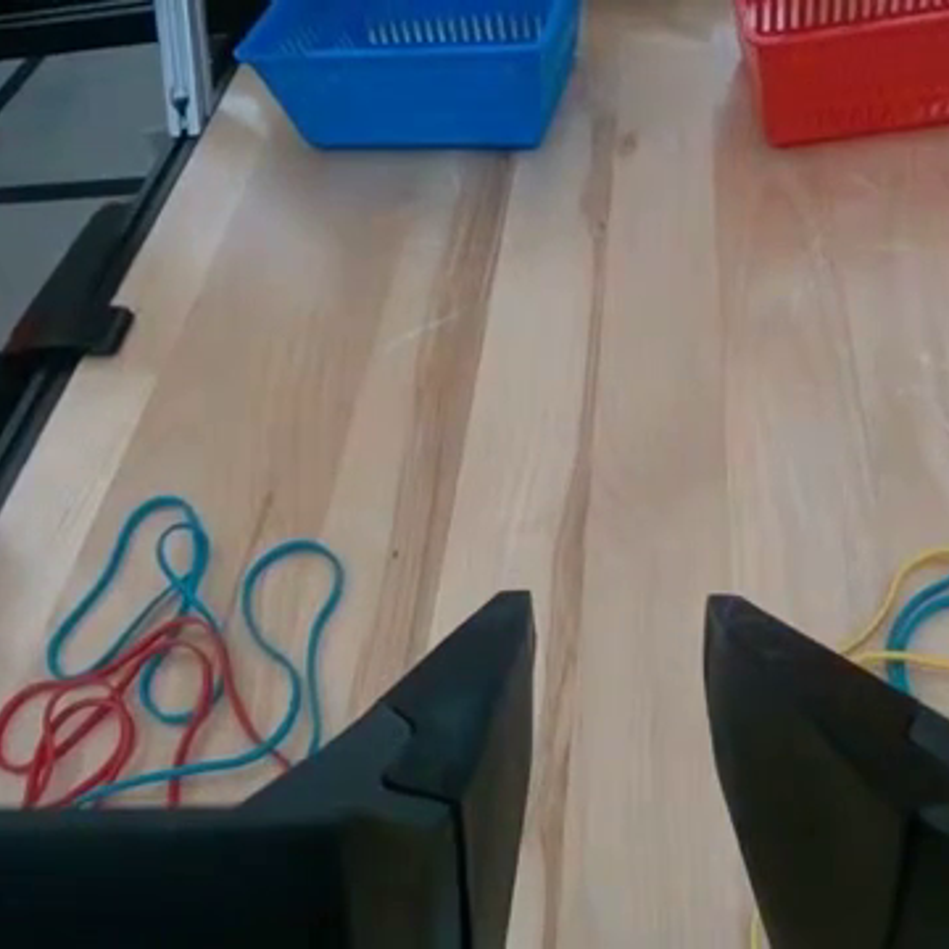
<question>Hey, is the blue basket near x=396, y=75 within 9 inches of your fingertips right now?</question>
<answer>No.</answer>
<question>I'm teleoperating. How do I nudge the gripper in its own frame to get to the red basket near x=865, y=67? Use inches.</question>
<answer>Right 4.8 inches / up 3.6 inches / forward 11.4 inches.</answer>
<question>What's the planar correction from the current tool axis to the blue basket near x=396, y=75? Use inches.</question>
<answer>Left 3.1 inches / up 3.6 inches.</answer>
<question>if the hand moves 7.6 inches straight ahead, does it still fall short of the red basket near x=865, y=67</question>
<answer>Yes.</answer>
